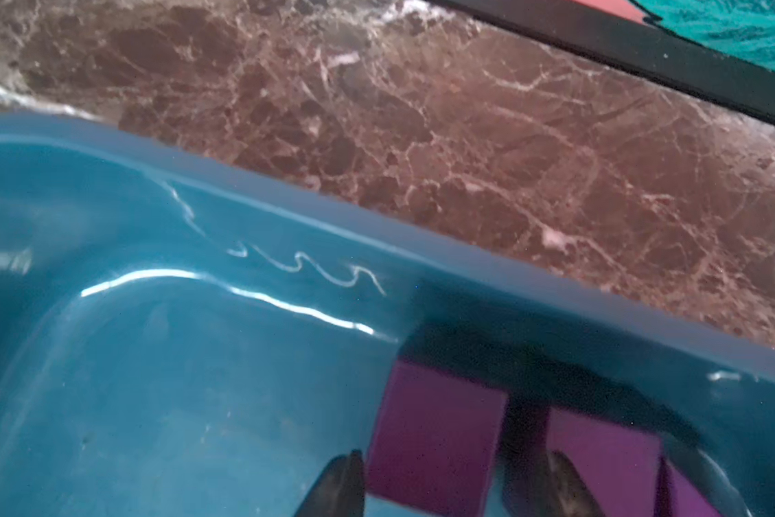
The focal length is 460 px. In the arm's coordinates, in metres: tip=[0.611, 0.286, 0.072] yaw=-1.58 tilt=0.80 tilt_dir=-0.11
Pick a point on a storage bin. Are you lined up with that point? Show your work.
Storage bin: at (73, 364)
Going straight down, the gripper lands at: (439, 473)
Gap right in the picture ≈ -0.100 m
Gap up in the picture ≈ 0.022 m
Picture right, in the arm's axes = (cos(yaw), sin(yaw)) = (cos(-1.58), sin(-1.58)) = (-0.009, -1.000)
Picture up, in the arm's axes = (-sin(yaw), cos(yaw)) = (1.000, -0.009)
Move = gap right * picture right + gap up * picture up = -0.100 * (-0.009, -1.000) + 0.022 * (1.000, -0.009) = (0.023, 0.100) m
Goal = tip + move = (0.611, 0.286) + (0.023, 0.100) = (0.634, 0.386) m
Length of the move = sqrt(0.023^2 + 0.100^2) = 0.103 m
Lined up (within 0.02 m)? 0.103 >= 0.02, so no
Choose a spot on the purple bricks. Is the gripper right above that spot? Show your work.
Purple bricks: at (434, 415)
Going straight down, the gripper lands at: (439, 473)
Gap right in the picture ≈ -0.001 m
Gap up in the picture ≈ 0.011 m
Picture right, in the arm's axes = (cos(yaw), sin(yaw)) = (cos(-1.58), sin(-1.58)) = (-0.009, -1.000)
Picture up, in the arm's axes = (-sin(yaw), cos(yaw)) = (1.000, -0.009)
Move = gap right * picture right + gap up * picture up = -0.001 * (-0.009, -1.000) + 0.011 * (1.000, -0.009) = (0.011, 0.001) m
Goal = tip + move = (0.611, 0.286) + (0.011, 0.001) = (0.622, 0.287) m
Length of the move = sqrt(0.011^2 + 0.001^2) = 0.011 m
Lined up (within 0.02 m)? 0.011 < 0.02, so yes
